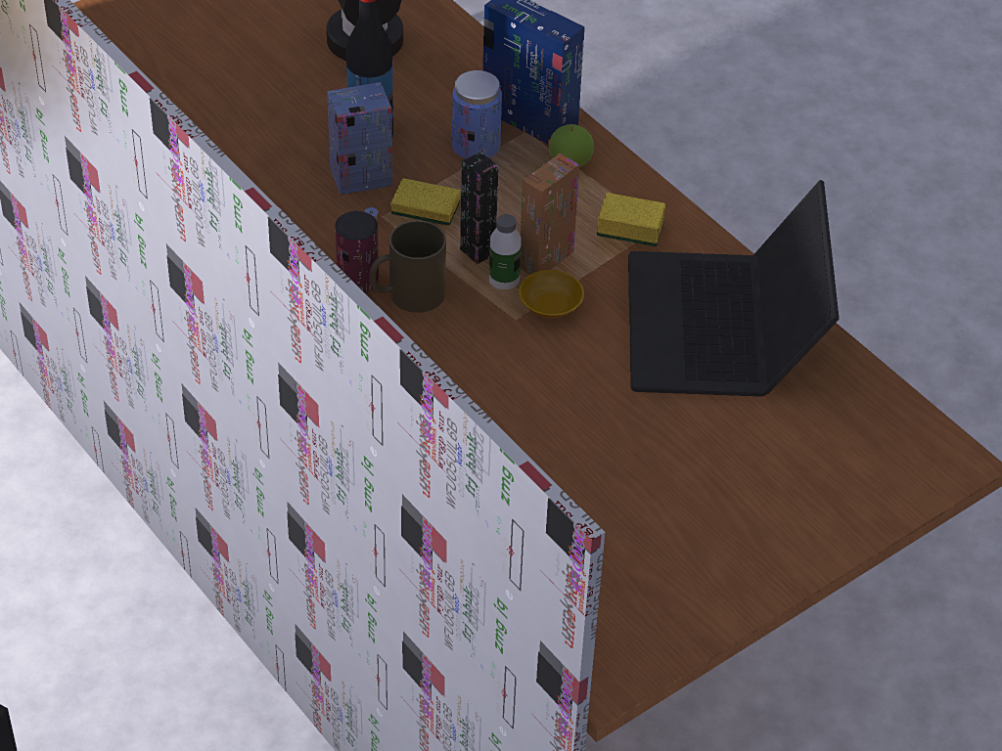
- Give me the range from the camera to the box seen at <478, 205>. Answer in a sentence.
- Seen from the camera, the box seen at <478, 205> lies at a depth of 3.52 m.
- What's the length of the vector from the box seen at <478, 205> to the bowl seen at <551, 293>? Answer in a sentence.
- From the box seen at <478, 205> to the bowl seen at <551, 293> it is 0.18 m.
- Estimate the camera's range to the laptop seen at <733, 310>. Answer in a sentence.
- The laptop seen at <733, 310> is at a depth of 3.54 m.
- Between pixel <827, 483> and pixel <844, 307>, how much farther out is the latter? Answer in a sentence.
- Along the optical axis, pixel <844, 307> is offset behind pixel <827, 483> by 1.24 m.
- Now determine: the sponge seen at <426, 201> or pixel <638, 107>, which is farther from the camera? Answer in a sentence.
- Between the sponge seen at <426, 201> and pixel <638, 107>, the more distant from the lens is pixel <638, 107>.
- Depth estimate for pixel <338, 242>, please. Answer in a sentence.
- Relative to the camera, pixel <338, 242> sits at a depth of 3.50 m.
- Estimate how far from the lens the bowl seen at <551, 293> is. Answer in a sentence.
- The range from the camera to the bowl seen at <551, 293> is 3.57 m.
